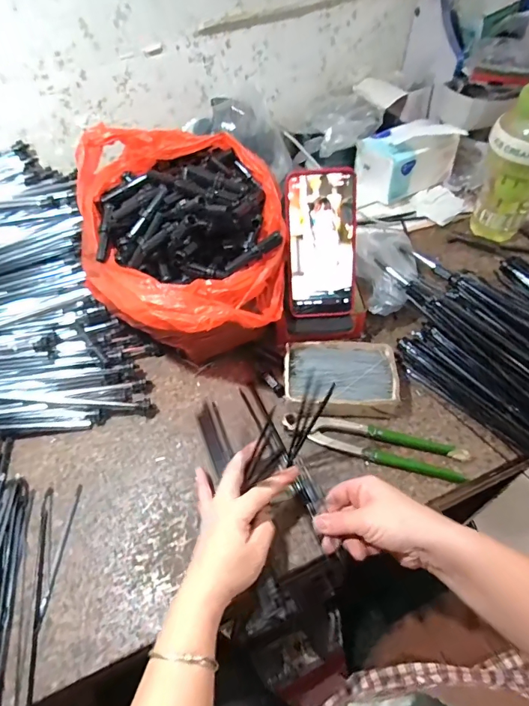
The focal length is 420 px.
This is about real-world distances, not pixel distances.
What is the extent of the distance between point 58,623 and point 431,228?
0.73 m

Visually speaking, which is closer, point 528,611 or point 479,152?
point 528,611

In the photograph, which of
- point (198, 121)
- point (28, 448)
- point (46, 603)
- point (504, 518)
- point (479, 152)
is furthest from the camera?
point (504, 518)

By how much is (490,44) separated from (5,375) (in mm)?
892

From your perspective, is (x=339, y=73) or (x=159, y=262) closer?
(x=159, y=262)

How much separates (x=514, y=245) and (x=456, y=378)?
1.011 ft

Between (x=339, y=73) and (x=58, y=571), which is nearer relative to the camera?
(x=58, y=571)

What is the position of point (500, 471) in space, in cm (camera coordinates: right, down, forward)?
(26.1, 13.1, 46.3)

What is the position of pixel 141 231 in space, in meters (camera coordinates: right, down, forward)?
(-0.142, -0.140, 0.485)

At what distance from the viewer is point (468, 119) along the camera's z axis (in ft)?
2.22

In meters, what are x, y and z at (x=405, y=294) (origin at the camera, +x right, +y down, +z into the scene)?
(0.185, -0.077, 0.548)

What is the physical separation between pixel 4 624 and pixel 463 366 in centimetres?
54.8

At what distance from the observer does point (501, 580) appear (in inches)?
12.69

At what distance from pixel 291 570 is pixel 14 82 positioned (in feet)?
2.33

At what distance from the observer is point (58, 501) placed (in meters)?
0.46

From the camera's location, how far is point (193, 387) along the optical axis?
534mm

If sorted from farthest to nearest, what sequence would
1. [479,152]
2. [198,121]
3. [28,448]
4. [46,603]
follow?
[479,152], [198,121], [28,448], [46,603]

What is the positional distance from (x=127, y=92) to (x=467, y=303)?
584 millimetres

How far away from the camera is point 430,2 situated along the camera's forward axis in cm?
70.4

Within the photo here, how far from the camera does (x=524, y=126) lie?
1.817ft

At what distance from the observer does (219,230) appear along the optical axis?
494 mm

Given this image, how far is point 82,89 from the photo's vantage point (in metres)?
0.61

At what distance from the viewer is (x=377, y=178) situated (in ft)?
2.30
